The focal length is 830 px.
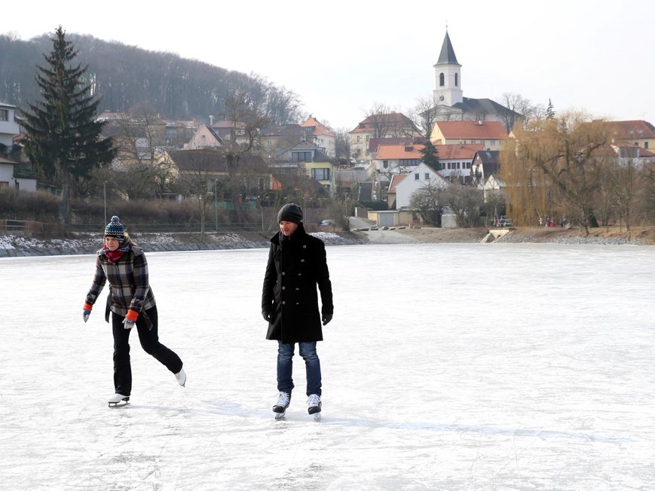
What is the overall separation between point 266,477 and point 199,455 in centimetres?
60

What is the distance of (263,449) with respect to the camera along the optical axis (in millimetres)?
5092

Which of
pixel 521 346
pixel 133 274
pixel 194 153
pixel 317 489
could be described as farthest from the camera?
pixel 194 153

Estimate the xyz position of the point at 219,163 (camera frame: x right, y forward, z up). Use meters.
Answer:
(-7.07, 54.05, 5.36)

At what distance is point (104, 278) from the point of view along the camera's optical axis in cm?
627

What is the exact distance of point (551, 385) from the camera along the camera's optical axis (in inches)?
275

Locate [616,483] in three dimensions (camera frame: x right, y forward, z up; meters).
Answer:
(1.54, 4.41, -1.27)

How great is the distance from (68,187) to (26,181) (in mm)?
5873

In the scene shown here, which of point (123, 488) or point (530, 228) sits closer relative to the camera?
point (123, 488)

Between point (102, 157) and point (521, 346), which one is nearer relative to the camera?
point (521, 346)

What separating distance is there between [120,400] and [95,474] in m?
1.67

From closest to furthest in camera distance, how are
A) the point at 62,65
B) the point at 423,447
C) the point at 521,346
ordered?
1. the point at 423,447
2. the point at 521,346
3. the point at 62,65

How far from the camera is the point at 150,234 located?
46.8 meters

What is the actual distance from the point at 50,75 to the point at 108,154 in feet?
17.0

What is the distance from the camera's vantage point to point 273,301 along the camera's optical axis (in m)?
5.91

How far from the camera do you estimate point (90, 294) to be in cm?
647

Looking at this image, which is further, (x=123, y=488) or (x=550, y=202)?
(x=550, y=202)

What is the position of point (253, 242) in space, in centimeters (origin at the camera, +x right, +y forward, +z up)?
(-456, 5093, 21)

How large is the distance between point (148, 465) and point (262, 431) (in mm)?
967

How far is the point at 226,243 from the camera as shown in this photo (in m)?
49.6

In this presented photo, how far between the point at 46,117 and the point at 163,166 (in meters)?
13.1

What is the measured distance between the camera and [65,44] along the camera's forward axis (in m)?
44.8

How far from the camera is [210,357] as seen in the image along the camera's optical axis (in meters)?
8.51
